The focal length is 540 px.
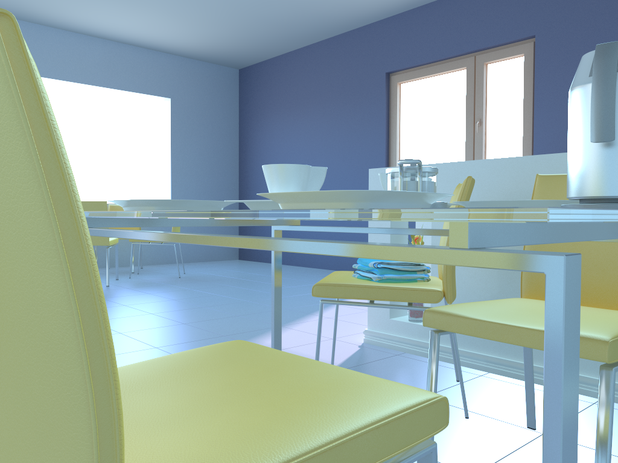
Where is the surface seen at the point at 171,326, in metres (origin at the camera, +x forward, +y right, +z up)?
(2.81, -0.72, -0.50)

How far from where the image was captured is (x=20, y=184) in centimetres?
33

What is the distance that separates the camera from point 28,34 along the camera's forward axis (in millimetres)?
5324

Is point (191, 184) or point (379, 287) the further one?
point (191, 184)

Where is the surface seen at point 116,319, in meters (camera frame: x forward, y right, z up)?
(2.98, -1.07, -0.49)

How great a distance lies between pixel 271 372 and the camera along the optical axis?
2.28 feet

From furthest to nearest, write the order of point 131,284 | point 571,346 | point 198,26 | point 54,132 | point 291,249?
1. point 198,26
2. point 131,284
3. point 291,249
4. point 571,346
5. point 54,132

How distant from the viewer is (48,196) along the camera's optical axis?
1.05 feet

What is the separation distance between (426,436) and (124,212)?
625 mm

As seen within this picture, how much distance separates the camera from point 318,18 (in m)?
5.20

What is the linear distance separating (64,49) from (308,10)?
260 centimetres

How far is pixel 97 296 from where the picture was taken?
0.34 metres

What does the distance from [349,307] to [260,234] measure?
344cm

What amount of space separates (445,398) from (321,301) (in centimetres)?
101

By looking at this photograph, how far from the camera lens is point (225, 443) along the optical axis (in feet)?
1.58

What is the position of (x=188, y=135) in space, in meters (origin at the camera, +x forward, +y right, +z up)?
(6.54, -1.47, 1.18)

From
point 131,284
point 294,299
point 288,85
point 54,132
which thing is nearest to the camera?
point 54,132

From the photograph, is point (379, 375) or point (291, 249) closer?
point (291, 249)

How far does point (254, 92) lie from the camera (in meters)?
6.75

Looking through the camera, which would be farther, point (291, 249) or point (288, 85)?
point (288, 85)

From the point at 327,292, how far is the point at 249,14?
13.8ft

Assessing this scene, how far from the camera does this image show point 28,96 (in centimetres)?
32

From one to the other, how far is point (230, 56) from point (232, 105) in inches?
27.6
